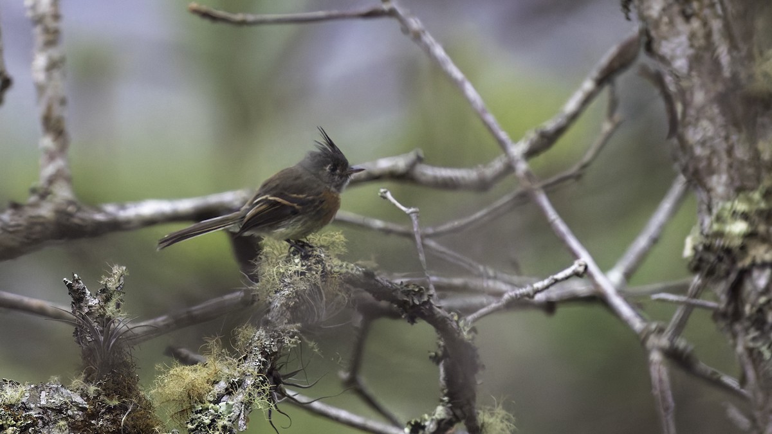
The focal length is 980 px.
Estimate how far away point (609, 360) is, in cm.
73.4
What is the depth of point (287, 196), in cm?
54.1
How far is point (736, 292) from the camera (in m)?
0.458
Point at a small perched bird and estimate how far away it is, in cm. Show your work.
Pixel: (286, 200)
Edge pixels: (158, 249), (362, 168)
Size in pixels = sqrt((362 - 158)**2 + (249 - 168)**2) = 219 px
Physical size ~ 12.0 cm
Depth = focal length * physical size / size in pixels = 980 * 12.0 / 219 = 53.7 cm
